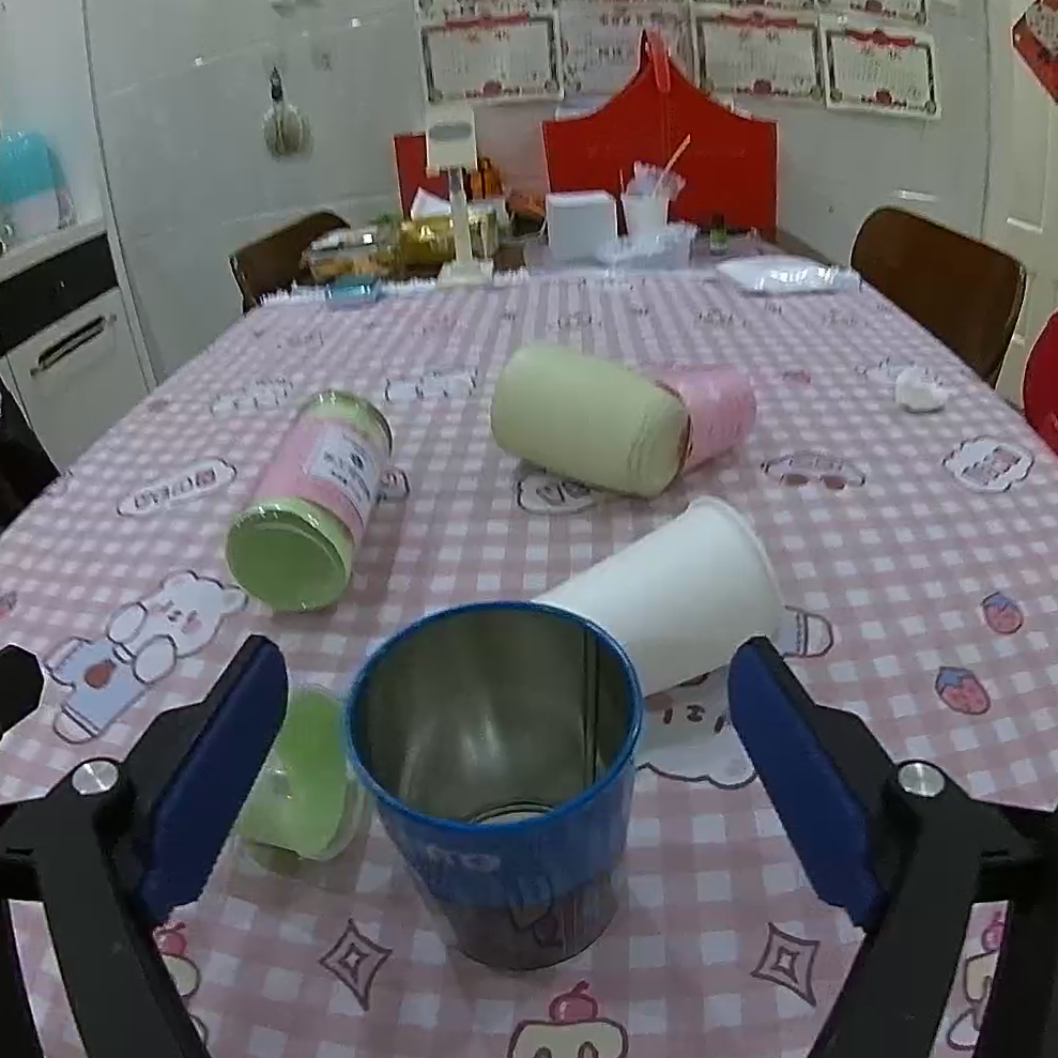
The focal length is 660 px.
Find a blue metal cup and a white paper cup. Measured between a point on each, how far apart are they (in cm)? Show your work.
Blue metal cup: pixel (493, 721), depth: about 18.0 cm
White paper cup: pixel (695, 586), depth: about 24.5 cm
Offset across the image: about 8.1 cm
Depth offset = 24.5 - 18.0 = 6.5 cm
Total distance = sqrt(offset across the image^2 + depth offset^2) = sqrt(8.1^2 + 6.5^2) = 10.4 cm
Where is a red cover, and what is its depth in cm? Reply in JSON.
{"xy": [659, 108], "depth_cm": 97.6}
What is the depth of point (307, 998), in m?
0.163
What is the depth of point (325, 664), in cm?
30.3
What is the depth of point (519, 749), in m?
0.183
